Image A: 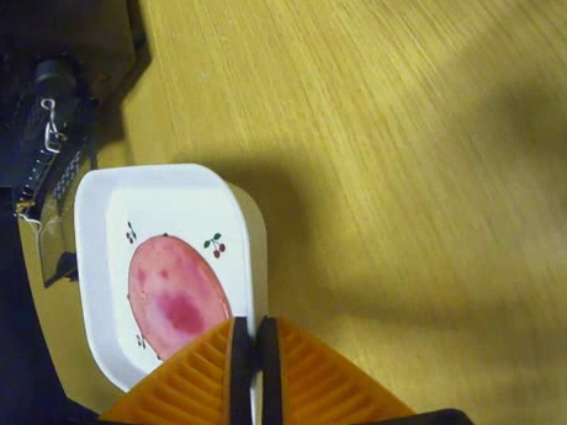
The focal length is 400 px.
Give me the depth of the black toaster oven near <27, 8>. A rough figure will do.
221 mm.
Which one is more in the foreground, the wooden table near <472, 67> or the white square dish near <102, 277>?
The wooden table.
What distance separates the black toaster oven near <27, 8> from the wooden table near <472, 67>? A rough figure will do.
301 mm.
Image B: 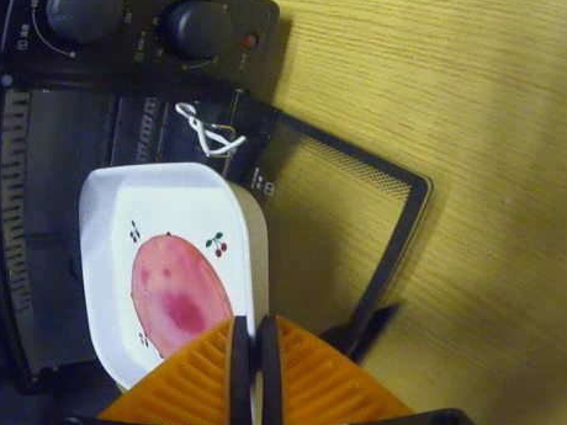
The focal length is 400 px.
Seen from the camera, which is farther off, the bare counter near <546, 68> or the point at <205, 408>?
The bare counter near <546, 68>.
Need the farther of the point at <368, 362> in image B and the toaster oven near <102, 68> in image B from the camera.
The point at <368, 362> in image B.
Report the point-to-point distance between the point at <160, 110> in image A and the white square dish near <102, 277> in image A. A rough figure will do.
156 mm.
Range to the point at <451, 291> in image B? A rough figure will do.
195 mm.
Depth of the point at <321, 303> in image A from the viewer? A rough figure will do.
218 mm.
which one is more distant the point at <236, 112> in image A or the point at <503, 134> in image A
The point at <236, 112> in image A.
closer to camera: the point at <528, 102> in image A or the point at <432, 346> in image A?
The point at <528, 102> in image A.
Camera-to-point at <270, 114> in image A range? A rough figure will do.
220 mm.
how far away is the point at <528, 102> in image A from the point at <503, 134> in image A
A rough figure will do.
17 mm.
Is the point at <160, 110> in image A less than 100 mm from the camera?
Nope.
